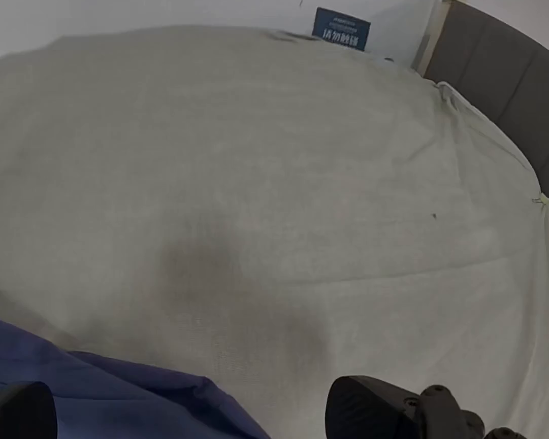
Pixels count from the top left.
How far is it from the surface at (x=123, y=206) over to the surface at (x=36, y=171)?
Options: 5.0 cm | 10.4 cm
10.4 cm
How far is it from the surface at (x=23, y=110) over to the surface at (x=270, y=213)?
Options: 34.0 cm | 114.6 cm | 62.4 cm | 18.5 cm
34.0 cm
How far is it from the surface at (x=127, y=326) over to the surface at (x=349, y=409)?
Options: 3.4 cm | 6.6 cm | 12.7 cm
12.7 cm
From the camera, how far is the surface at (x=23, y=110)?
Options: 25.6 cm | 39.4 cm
25.6 cm
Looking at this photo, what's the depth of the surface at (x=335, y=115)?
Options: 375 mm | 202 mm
375 mm
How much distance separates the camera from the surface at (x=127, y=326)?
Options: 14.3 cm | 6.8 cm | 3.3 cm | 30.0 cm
14.3 cm
